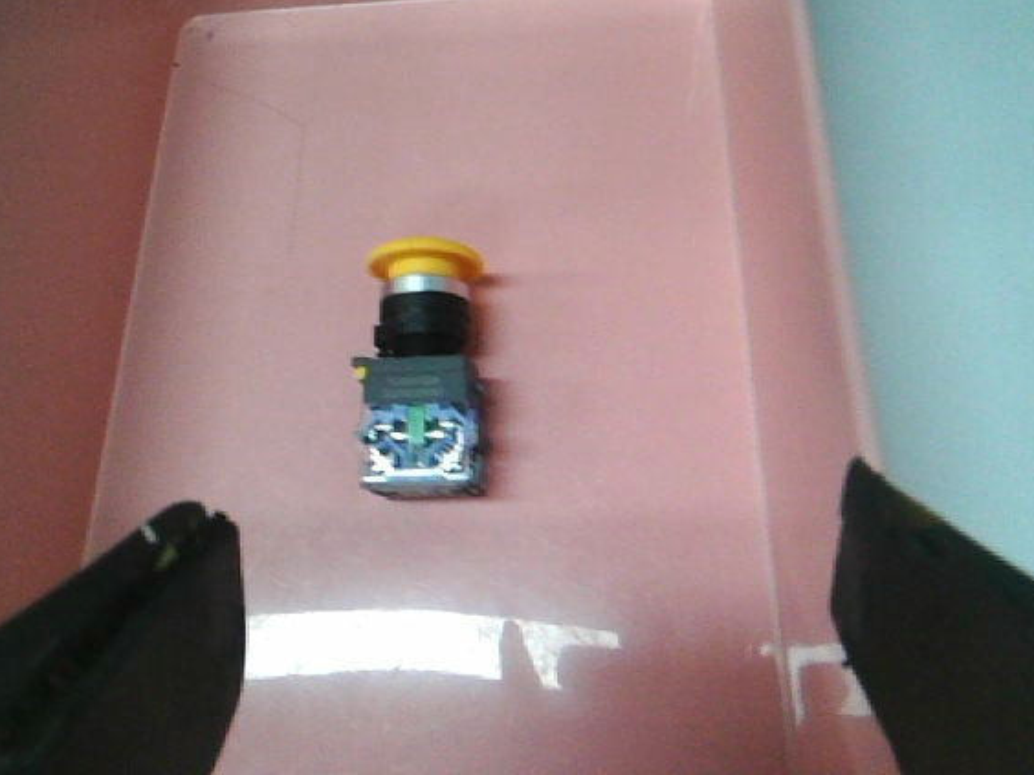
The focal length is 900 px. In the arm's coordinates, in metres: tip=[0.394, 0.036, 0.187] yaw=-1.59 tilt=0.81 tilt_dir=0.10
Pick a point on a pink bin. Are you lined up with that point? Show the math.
Pink bin: pixel (202, 98)
Going straight down, the gripper lands at: (610, 662)
Gap right in the image ≈ -0.147 m
Gap up in the image ≈ 0.213 m
Image right, in the arm's axes = (cos(yaw), sin(yaw)) = (cos(-1.59), sin(-1.59)) = (-0.019, -1.000)
Image up, in the arm's axes = (-sin(yaw), cos(yaw)) = (1.000, -0.019)
Move = gap right × image right + gap up × image up = -0.147 × (-0.019, -1.000) + 0.213 × (1.000, -0.019) = (0.216, 0.143) m
Target = tip + move = (0.394, 0.036) + (0.216, 0.143) = (0.610, 0.179) m
Distance to move = √(0.216² + 0.143²) = 0.259 m
Lined up (within 0.02 m)? 0.259 ≥ 0.02, so no
